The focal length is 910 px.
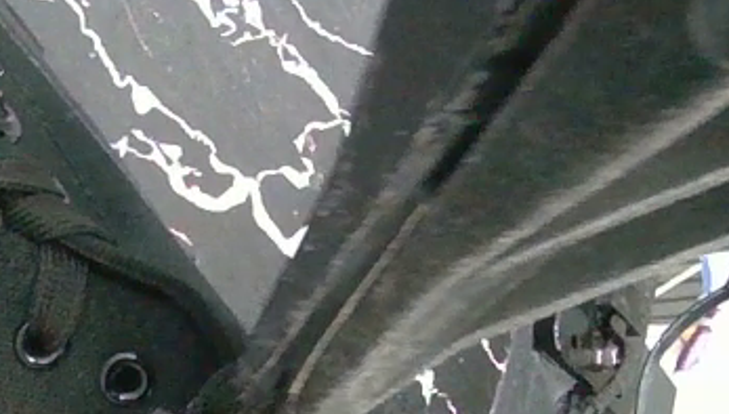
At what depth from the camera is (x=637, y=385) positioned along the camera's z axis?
0.408m

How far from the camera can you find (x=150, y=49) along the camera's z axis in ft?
0.790

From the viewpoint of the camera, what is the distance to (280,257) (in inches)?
10.44

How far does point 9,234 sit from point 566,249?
8.7 cm

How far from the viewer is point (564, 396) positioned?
37.7 cm

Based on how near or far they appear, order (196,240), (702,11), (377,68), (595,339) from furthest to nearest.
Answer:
(595,339), (196,240), (377,68), (702,11)

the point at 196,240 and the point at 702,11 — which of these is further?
the point at 196,240

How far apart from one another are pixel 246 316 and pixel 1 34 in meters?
0.108

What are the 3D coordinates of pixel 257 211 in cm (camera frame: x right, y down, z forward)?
(-3.1, 0.1, 26.1)

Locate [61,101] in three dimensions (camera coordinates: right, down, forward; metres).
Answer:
(-0.061, -0.021, 0.180)

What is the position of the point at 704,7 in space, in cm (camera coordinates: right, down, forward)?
(2.7, -1.6, 8.1)

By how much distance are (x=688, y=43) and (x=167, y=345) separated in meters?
0.101

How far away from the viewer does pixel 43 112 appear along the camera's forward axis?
173 mm

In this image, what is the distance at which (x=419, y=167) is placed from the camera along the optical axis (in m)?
0.102

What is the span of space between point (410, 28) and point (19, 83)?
0.100 metres

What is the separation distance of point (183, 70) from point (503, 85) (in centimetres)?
16.5

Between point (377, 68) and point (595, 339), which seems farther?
point (595, 339)

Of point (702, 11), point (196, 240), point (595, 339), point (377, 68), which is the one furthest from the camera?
point (595, 339)

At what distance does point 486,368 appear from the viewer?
338 millimetres

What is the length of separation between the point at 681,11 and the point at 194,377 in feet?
0.336

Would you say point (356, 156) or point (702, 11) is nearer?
point (702, 11)

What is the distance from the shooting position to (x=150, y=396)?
15.4cm

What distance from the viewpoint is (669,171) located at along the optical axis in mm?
112
